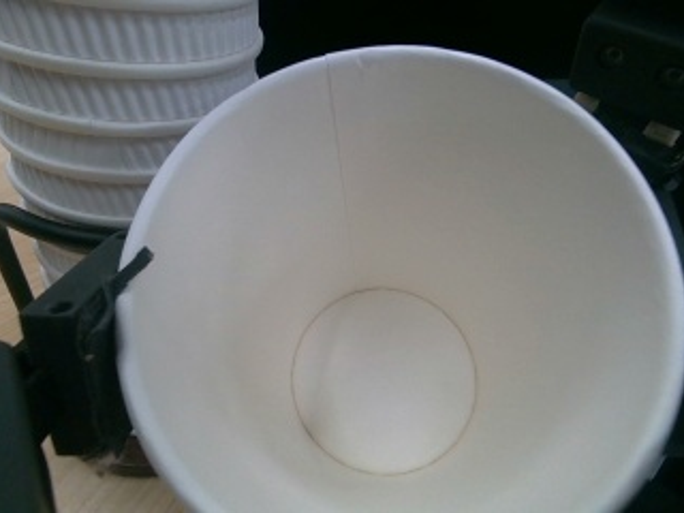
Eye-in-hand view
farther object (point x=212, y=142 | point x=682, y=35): point x=682, y=35
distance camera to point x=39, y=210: 13.5cm
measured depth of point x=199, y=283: 8.6cm
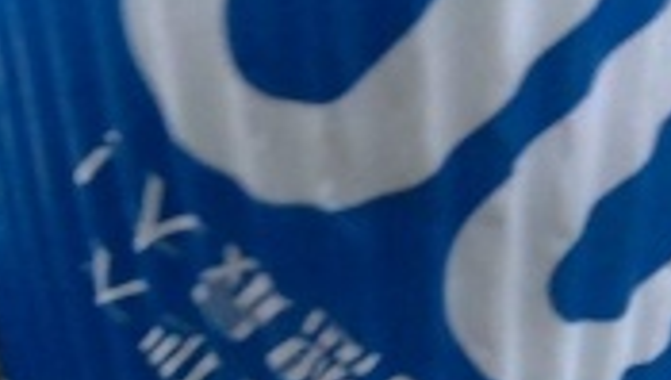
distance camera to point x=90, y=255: 6.1cm
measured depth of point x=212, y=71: 5.3cm
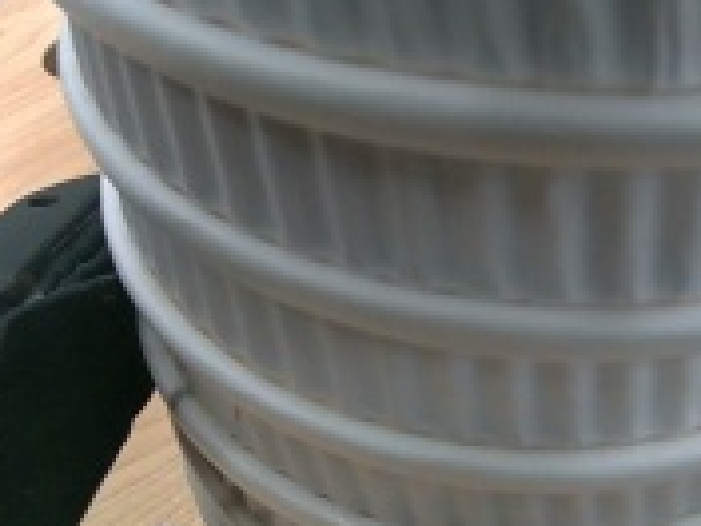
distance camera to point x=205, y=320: 5.9cm
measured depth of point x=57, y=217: 8.7cm
